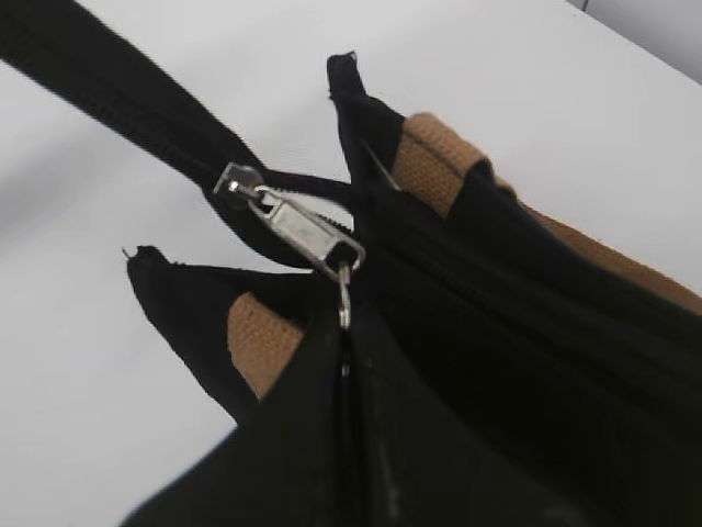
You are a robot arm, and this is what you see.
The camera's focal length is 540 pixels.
Camera-wise, the surface at (381,89) or the zipper near (302,230), which is closer? Answer: zipper near (302,230)
What's the z-distance of the surface at (625,138) from the camera, in m? Answer: 0.360
I need to know if the surface at (355,356) is closer than 0.057 m to the camera. Yes or no? Answer: No
Is the surface at (305,219) nearer to the point the photo was taken from than the surface at (375,405)? Yes or no? Answer: No
What depth would a depth sensor at the camera report for the surface at (99,176), in m? Answer: 0.409
Depth reading at the surface at (211,463), in m? Answer: 0.067
What is the true 3D distance from the surface at (211,463) to the zipper near (302,230), in m? Answer: 0.077
Please estimate how far the surface at (381,89) lies from the surface at (625,138). Measure in m. Answer: 0.173
